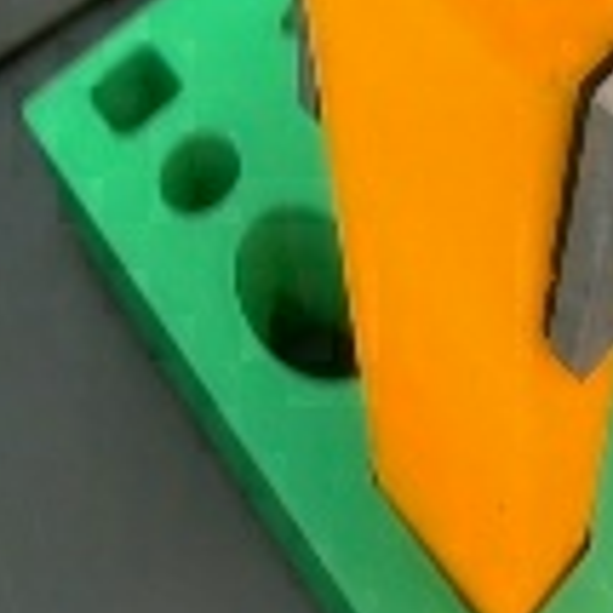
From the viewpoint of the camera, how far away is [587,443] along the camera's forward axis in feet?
0.579

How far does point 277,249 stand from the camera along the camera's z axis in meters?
0.296

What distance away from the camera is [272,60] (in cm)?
31.4

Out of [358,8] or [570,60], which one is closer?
[570,60]

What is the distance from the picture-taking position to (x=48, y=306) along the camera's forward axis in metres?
0.346

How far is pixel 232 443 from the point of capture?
26.8cm

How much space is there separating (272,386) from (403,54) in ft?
0.457

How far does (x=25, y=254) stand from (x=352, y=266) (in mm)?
218

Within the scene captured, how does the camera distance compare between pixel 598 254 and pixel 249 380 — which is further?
pixel 249 380

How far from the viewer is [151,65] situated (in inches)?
13.02

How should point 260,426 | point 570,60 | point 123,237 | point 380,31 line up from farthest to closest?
1. point 123,237
2. point 260,426
3. point 380,31
4. point 570,60

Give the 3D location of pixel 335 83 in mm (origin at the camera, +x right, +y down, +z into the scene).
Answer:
(5, -27, 146)

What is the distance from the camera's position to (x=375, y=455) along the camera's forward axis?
0.727 ft

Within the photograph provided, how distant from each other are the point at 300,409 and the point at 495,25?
150 millimetres

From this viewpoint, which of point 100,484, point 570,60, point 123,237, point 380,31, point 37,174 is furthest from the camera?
point 37,174

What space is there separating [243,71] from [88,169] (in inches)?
2.24

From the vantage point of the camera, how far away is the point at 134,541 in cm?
29.7

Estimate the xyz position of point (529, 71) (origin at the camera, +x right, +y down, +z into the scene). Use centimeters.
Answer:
(2.7, -2.1, 10.7)

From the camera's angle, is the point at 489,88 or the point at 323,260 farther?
the point at 323,260

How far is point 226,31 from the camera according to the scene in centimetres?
32.3

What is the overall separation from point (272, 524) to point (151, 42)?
137 mm

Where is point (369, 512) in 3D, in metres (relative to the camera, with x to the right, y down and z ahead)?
(0.017, 0.041, 0.234)
